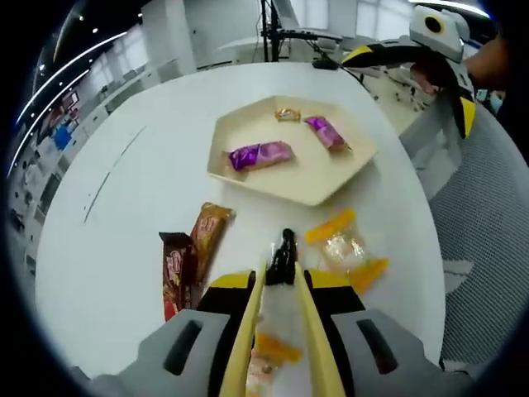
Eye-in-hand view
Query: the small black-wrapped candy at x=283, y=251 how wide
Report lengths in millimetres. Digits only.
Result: 22
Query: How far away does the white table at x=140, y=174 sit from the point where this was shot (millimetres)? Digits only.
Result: 227
